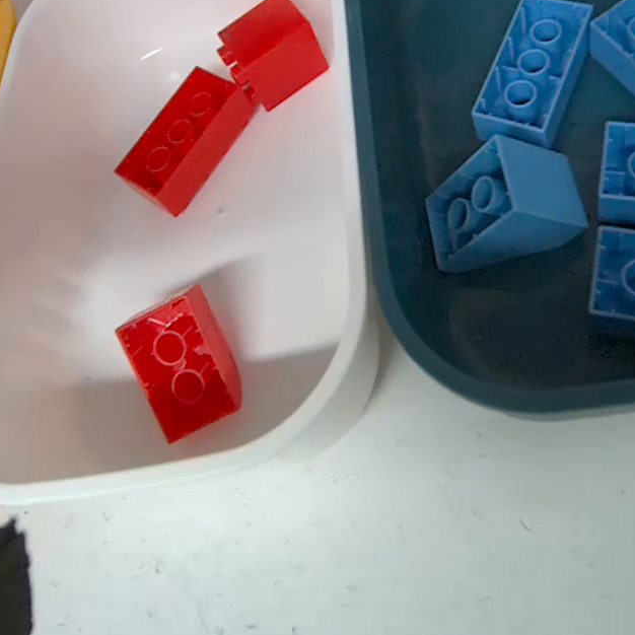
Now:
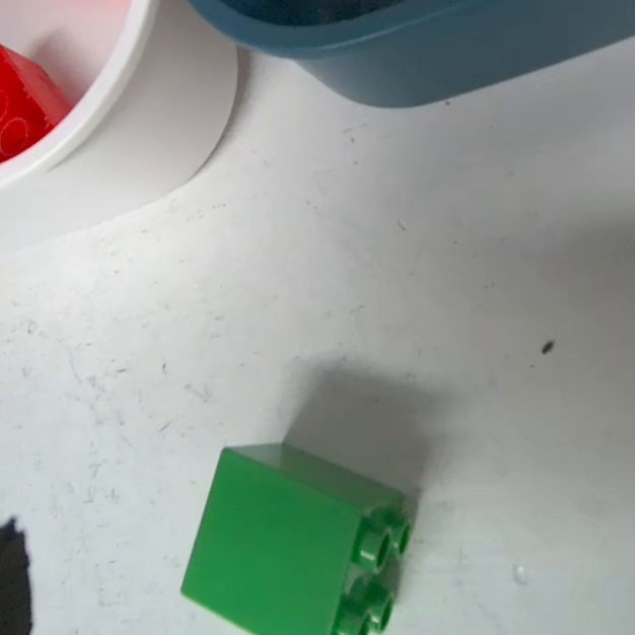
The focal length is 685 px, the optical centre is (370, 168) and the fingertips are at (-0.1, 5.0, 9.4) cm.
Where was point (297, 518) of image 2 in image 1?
out of view
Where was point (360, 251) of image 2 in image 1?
[487, 542]
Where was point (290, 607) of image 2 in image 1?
out of view
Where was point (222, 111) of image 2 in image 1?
[365, 391]
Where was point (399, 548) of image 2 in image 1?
out of view
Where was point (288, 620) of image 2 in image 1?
out of view
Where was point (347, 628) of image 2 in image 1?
out of view
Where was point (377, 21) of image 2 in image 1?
[551, 401]
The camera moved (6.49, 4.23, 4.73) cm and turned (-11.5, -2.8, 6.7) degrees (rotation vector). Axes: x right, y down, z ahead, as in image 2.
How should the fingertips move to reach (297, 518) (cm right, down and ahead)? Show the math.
Same point in image 1: out of view, so can't triangulate
Estimated depth ≈ 15.4 cm
Right of the camera ≈ -1.6 cm
Down from the camera ≈ 7.4 cm
Offset = (right, down, depth) - fingertips = (-1.6, 7.4, 15.4) - (-0.1, 5.0, 9.4) = (-1.5, 2.4, 6.0) cm
Between the fingers? no
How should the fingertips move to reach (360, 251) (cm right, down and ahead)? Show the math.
Same point in image 1: (487, 542)
Lens distortion: small
Without the rotation = (487, 542) rotated by (11.5, 2.8, -6.7) degrees = (543, 366)
Disparity in x = 543 - 360 = 183 px
Pixels from centre = 543 - 370 = 173 px
Depth = (focal length · move right - pixels from centre · move ahead) / disparity = (685 · 6.49 - 173 · 4.73) / 183 = (4445.65 - 818.29) / 183 = 3627.36 / 183 = 19.8 cm
Right of the camera ≈ -0.3 cm
Down from the camera ≈ 2.2 cm
Offset = (right, down, depth) - fingertips = (-0.3, 2.2, 19.8) - (-0.1, 5.0, 9.4) = (-0.2, -2.8, 10.4) cm
Between the fingers? no
